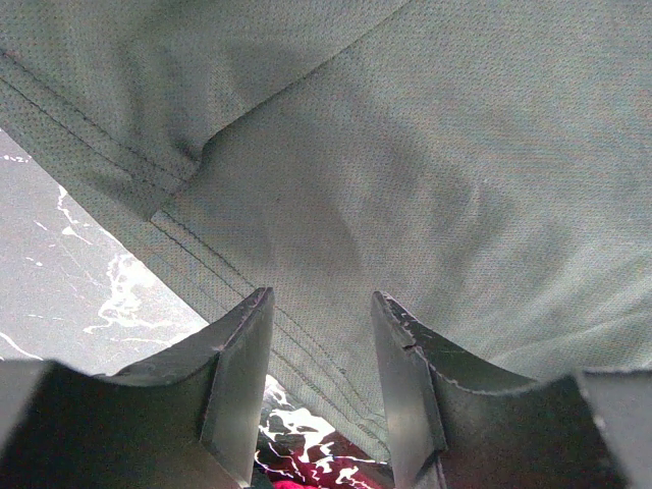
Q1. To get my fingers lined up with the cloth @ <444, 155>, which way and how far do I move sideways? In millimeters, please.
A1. Approximately 43 mm right.

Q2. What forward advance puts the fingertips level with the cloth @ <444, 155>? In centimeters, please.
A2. Around 3.4 cm to go.

